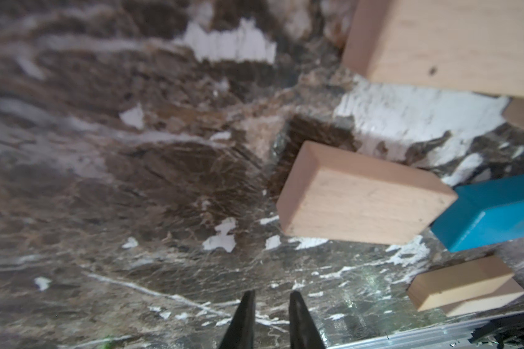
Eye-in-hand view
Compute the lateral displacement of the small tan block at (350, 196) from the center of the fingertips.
2.4 cm to the right
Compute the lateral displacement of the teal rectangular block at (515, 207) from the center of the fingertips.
10.2 cm to the right
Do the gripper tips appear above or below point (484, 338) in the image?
above
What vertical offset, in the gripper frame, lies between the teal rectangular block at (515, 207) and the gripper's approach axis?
4.1 cm up
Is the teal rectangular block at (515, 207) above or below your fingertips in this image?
above
